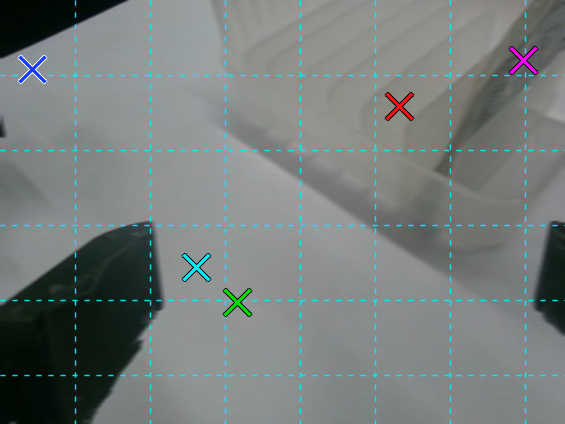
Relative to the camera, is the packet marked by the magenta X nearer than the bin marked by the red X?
Yes.
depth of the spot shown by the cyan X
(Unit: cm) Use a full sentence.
The z-distance from the camera to the spot shown by the cyan X is 23.0 cm.
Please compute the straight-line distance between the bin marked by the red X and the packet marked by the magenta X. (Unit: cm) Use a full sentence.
A straight line from the bin marked by the red X to the packet marked by the magenta X would be 6.6 cm long.
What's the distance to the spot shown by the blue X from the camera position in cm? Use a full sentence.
From the viewpoint of this photo, the spot shown by the blue X is 42.0 cm away.
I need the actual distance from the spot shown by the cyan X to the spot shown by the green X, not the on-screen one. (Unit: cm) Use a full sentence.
The distance from the spot shown by the cyan X to the spot shown by the green X is 3.7 cm.
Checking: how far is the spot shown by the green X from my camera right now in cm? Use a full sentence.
The spot shown by the green X appears at a camera distance of 21.0 cm.
